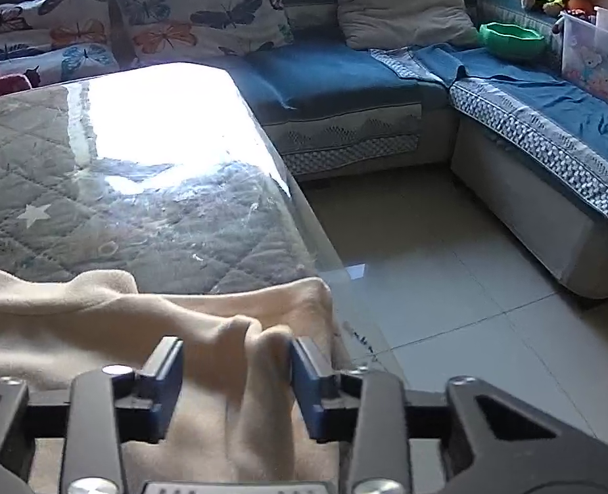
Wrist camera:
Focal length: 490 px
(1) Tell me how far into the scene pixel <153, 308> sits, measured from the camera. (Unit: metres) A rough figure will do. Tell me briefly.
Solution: I'd say 0.2 m.
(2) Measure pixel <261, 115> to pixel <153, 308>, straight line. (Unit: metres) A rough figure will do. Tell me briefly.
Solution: My estimate is 1.2 m.
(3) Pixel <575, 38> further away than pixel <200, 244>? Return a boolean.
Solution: true
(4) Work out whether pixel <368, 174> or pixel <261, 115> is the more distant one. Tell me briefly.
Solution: Pixel <368, 174> is the more distant one.
